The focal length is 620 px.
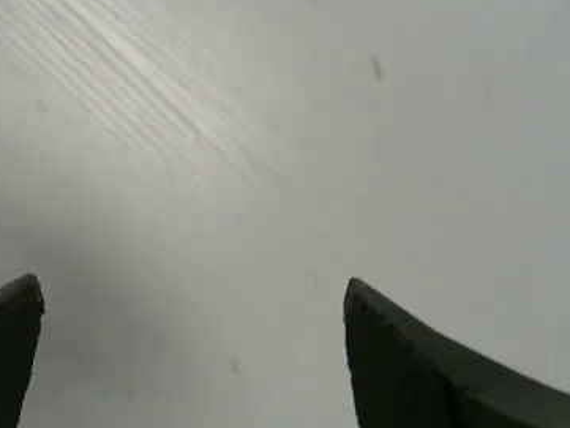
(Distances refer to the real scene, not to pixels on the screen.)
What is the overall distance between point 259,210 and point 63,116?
0.118 meters

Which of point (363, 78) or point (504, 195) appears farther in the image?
point (504, 195)

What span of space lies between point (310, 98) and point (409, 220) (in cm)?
9.7

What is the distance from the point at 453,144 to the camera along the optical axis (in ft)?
1.275

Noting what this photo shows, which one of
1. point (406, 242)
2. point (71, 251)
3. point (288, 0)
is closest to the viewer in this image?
point (71, 251)

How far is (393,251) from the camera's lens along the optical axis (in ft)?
1.258

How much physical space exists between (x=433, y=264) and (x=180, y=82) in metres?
0.190

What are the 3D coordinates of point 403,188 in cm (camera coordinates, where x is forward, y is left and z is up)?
(38.1, -7.0, 1.5)

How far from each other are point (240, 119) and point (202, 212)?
55mm

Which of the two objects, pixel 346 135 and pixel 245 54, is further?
pixel 346 135

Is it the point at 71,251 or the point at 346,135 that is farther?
the point at 346,135

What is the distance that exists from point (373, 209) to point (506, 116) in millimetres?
105

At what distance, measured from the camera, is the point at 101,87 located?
315 millimetres

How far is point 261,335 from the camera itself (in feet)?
1.183

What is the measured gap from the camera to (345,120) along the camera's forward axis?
363 millimetres

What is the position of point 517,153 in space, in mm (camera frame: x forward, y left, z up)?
(405, -144, 38)

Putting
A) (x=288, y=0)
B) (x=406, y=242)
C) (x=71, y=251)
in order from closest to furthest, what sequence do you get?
(x=71, y=251)
(x=288, y=0)
(x=406, y=242)

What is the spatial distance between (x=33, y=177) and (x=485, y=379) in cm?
27.2

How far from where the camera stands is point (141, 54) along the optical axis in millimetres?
319

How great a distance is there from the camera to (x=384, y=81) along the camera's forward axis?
1.208 feet

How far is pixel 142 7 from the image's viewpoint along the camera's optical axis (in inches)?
12.48

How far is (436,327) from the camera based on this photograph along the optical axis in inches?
15.73

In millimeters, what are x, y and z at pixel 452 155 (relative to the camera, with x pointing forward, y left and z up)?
(389, -101, 35)
